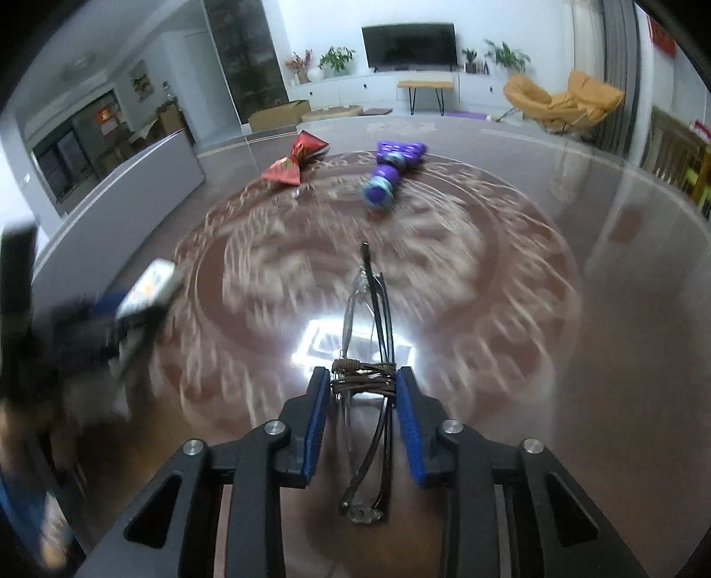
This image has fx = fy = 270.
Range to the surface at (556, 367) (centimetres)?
12.5
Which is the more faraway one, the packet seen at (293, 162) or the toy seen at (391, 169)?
packet
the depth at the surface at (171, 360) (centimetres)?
16.9
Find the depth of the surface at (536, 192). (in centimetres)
22.6
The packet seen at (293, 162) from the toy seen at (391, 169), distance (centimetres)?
12.5
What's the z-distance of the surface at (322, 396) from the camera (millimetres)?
97
